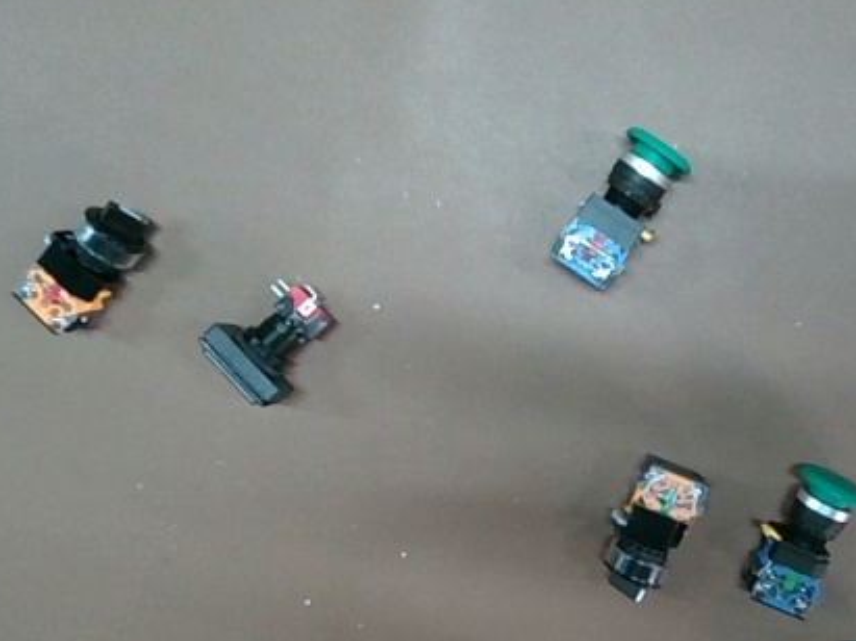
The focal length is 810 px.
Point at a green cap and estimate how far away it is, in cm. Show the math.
Position in the image: (646, 146)
Opposite edges: (628, 133), (688, 174)
Apparent span = √((688 - 628)² + (174 - 133)²) = 73 px
Actual span ≈ 3.6 cm
Distance from the camera = focal length × actual span / apparent span = 810 × 3.6 / 73 = 39.9 cm
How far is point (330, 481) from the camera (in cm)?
47.0
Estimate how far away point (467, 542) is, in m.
0.47
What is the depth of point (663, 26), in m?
0.41
